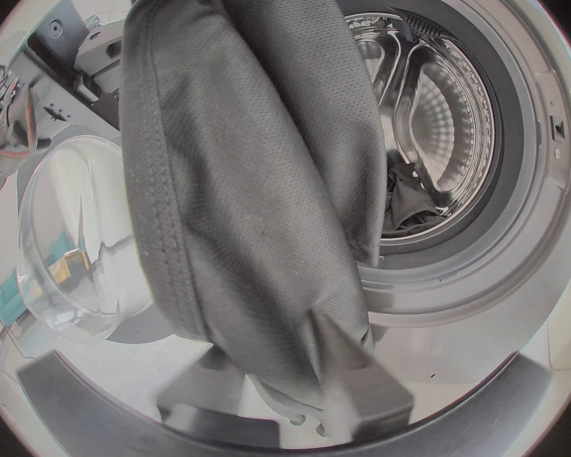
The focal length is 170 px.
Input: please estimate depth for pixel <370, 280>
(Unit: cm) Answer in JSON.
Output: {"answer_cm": 18.2}
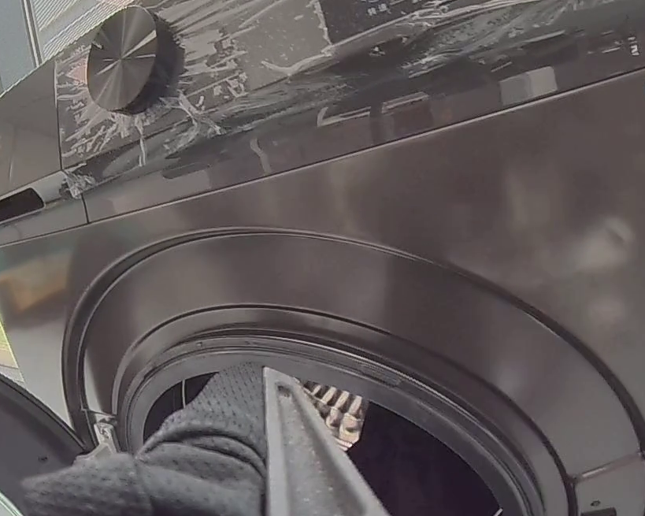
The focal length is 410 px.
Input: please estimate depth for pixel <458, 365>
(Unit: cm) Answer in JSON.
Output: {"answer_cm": 21.0}
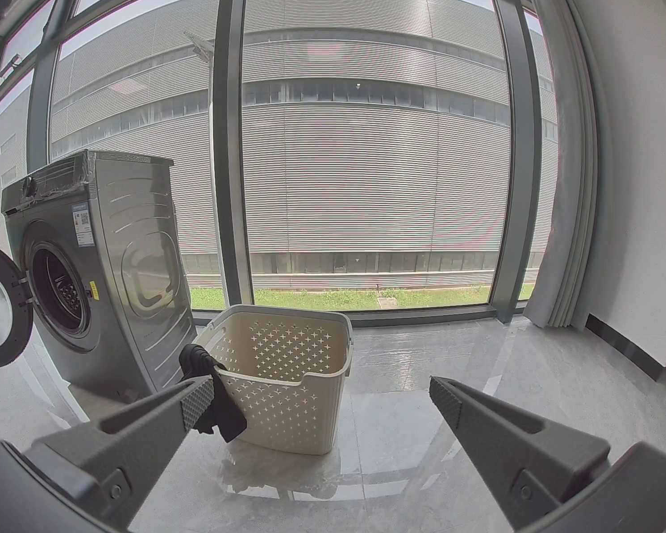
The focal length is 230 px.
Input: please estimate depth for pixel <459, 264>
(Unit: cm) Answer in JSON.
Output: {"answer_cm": 120.8}
